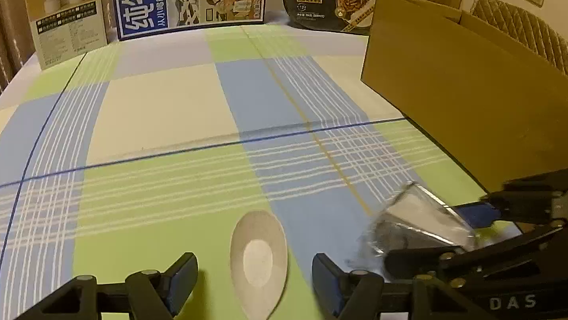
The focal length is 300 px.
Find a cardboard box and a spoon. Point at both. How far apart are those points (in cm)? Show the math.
Cardboard box: pixel (492, 101), depth ≈ 19.6 cm
Spoon: pixel (258, 239), depth ≈ 16.6 cm
Offset in the image plane ≈ 23.5 cm
Depth offset = 19.6 − 16.6 = 3.0 cm
Distance = √(offset in the image plane² + depth offset²) = √(23.5² + 3.0²) = 23.7 cm
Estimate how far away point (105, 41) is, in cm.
43.4
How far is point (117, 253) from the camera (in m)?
0.179
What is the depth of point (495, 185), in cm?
21.7
